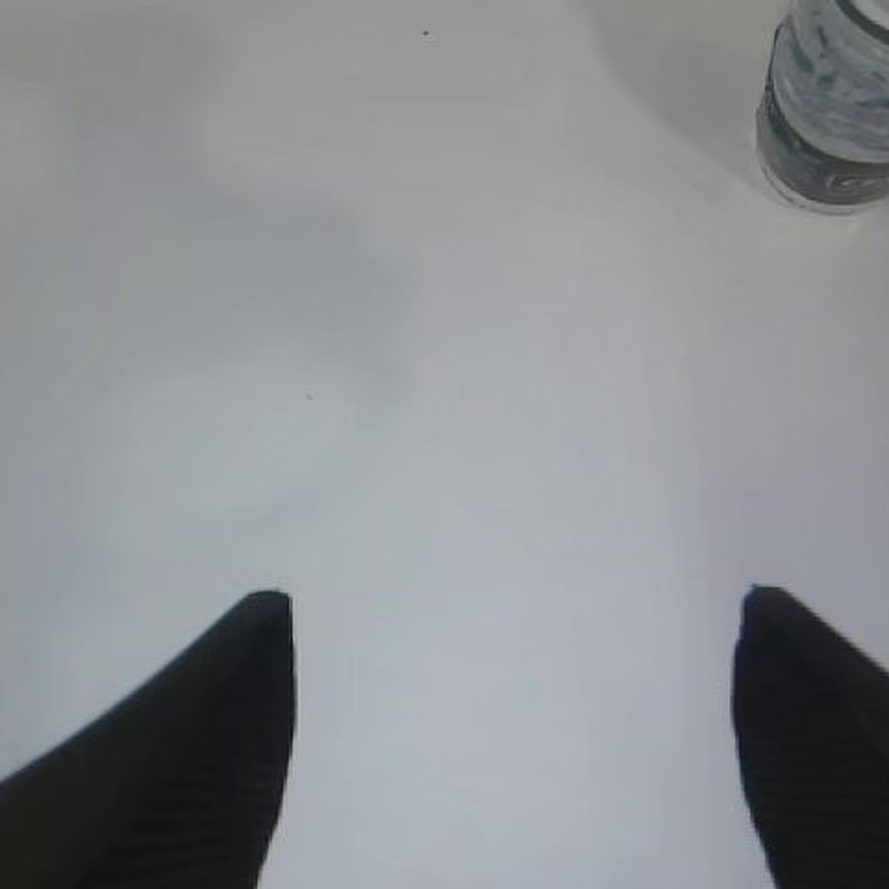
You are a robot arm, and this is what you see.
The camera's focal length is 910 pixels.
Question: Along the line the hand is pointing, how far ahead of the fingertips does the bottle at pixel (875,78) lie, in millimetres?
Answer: ~143 mm

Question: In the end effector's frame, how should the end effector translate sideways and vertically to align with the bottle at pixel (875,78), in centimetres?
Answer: Right 9.1 cm; up 6.9 cm

